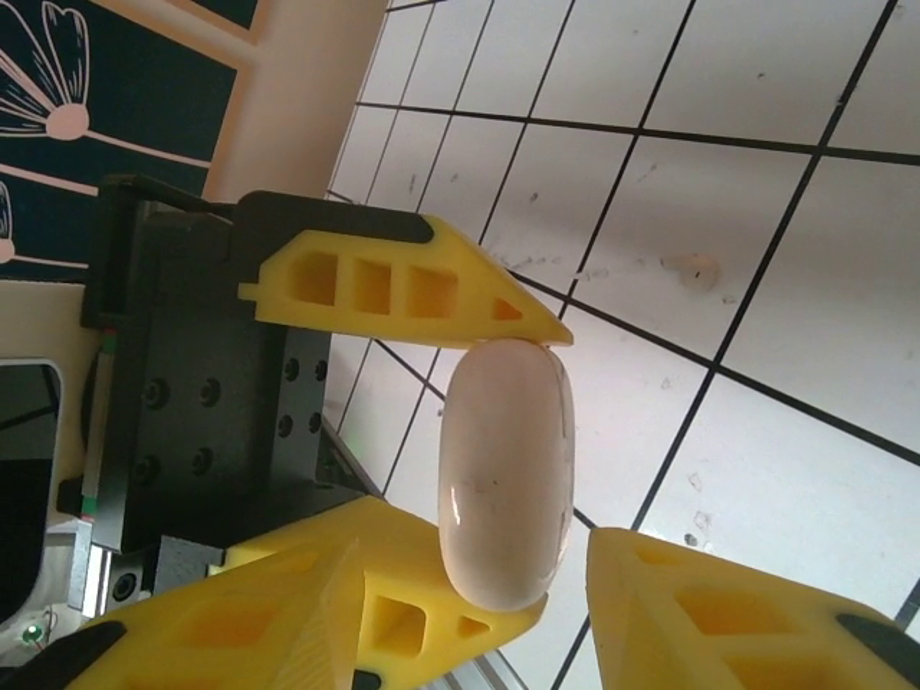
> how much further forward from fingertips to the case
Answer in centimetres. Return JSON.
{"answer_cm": 1}
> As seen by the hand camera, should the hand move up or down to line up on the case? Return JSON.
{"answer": "up"}
